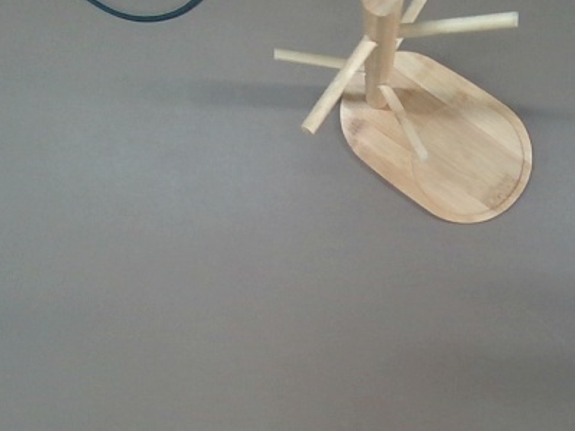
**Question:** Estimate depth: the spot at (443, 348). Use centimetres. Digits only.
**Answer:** 60.0

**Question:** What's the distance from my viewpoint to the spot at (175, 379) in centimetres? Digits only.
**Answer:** 64.3

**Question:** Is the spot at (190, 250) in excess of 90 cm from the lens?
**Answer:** no

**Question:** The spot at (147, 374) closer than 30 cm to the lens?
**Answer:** no

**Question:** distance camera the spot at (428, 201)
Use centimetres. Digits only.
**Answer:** 59.7

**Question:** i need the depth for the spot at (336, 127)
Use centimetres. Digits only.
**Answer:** 61.8

